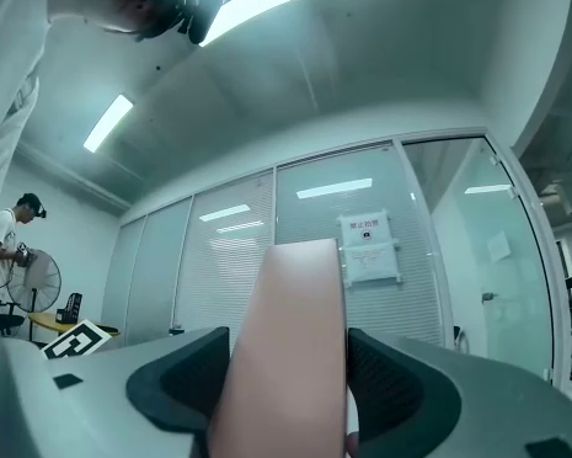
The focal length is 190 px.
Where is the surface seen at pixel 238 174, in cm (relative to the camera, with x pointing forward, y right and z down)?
(195.5, -52.1, -60.0)

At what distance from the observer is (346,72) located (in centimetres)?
151.8

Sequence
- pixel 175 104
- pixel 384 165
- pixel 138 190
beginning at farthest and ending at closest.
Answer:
pixel 138 190 → pixel 175 104 → pixel 384 165

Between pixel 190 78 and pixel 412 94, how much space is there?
256.9 cm

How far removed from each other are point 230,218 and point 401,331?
1.643 metres

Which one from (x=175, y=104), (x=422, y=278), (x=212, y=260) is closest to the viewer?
(x=422, y=278)

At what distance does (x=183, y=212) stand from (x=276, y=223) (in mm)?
1302

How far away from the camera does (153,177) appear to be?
2829 millimetres

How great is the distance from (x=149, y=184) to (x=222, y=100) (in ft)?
6.368

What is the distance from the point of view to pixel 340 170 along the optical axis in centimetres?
150.2

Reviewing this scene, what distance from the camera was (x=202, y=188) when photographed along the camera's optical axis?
6.829ft

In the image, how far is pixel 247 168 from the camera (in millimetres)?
1940

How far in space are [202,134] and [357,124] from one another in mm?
2178

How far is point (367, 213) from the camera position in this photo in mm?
1273

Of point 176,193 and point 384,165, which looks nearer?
point 384,165

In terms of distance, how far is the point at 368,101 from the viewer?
1685 millimetres

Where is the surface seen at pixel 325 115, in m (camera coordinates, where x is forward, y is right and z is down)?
(1.824, 0.424, -1.235)

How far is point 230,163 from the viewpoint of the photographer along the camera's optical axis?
2091 millimetres

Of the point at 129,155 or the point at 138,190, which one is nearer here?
the point at 129,155

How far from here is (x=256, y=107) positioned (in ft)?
7.162

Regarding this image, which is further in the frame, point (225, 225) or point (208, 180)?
point (208, 180)

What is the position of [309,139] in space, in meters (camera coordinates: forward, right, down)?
(1.769, 0.234, -0.899)

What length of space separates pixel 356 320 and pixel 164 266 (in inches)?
79.33
